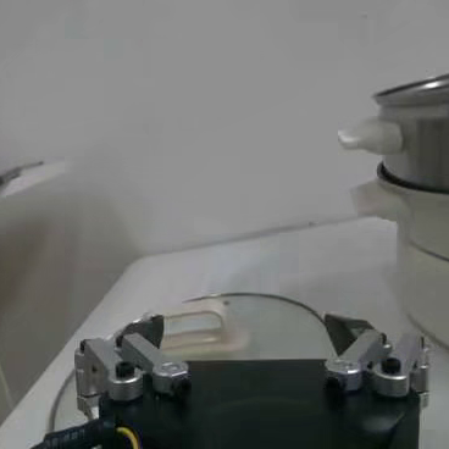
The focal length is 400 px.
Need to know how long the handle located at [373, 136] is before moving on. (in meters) It's about 0.052 m long.
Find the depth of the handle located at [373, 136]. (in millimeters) It's about 330 mm away.
